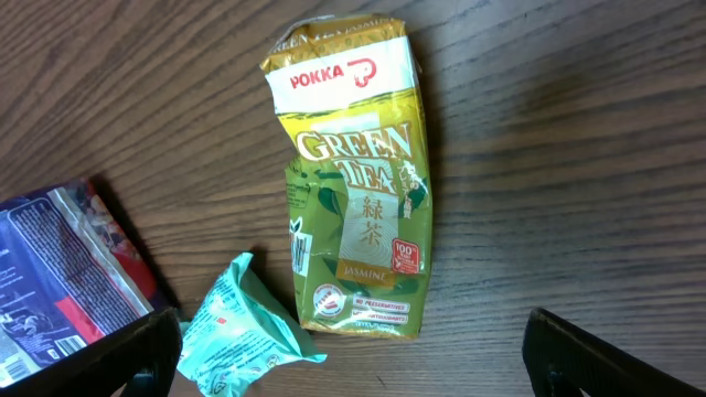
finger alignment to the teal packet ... 6.1 cm to the left, 9.2 cm down
